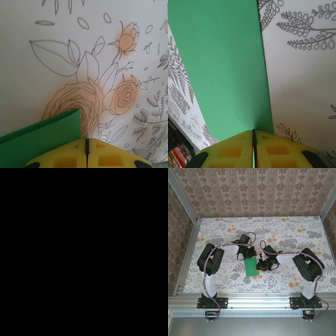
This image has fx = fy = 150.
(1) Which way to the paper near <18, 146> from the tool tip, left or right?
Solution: left
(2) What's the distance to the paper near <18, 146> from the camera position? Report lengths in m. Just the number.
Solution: 0.07
